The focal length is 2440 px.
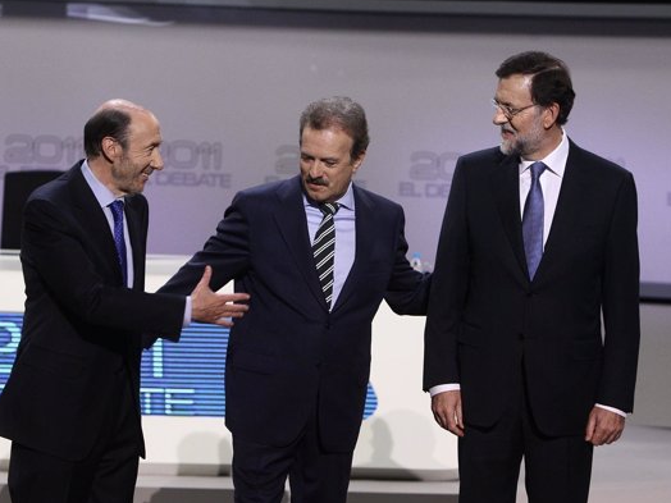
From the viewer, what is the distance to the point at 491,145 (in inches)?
574

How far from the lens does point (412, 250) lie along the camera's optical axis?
15.0 metres

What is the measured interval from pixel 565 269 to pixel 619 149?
956cm

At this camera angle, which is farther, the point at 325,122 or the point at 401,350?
the point at 401,350

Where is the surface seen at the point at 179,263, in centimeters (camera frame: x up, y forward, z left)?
(-4, 879, 56)

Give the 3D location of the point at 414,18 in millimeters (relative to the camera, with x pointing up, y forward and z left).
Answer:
(1410, 14774, -476)

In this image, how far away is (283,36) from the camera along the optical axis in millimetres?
14800

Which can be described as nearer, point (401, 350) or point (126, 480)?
point (126, 480)

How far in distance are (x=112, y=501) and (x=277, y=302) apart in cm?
62

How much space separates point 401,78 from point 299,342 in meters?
9.17

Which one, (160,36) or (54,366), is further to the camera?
(160,36)

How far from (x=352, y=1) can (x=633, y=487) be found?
22.0 ft

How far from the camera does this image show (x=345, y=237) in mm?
5856

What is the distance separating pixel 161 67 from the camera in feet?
48.3

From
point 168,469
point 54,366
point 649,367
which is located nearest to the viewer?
point 54,366

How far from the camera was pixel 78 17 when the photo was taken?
1467 centimetres

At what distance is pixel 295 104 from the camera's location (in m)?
14.8

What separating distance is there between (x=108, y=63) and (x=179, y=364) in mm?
6779

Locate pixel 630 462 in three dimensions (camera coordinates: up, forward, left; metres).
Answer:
(-0.84, 9.76, -1.18)

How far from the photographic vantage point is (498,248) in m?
5.32

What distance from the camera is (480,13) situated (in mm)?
14628

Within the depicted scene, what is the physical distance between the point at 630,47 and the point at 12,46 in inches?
146

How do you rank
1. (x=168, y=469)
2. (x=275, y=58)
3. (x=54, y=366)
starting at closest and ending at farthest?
1. (x=54, y=366)
2. (x=168, y=469)
3. (x=275, y=58)
